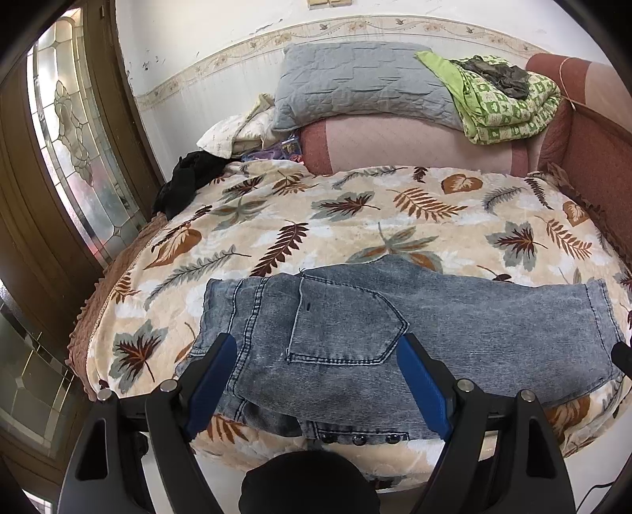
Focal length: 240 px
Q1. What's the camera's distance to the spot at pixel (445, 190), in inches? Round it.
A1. I'd say 20 in.

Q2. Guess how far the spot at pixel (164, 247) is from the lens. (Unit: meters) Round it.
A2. Its depth is about 0.51 m.

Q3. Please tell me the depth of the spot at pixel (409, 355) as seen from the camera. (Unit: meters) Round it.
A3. Somewhere near 0.10 m.

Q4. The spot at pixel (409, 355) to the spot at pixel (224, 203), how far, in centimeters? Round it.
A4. About 66 cm apart.

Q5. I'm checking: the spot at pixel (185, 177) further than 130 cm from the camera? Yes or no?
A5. no

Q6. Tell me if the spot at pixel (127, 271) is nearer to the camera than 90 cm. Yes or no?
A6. yes

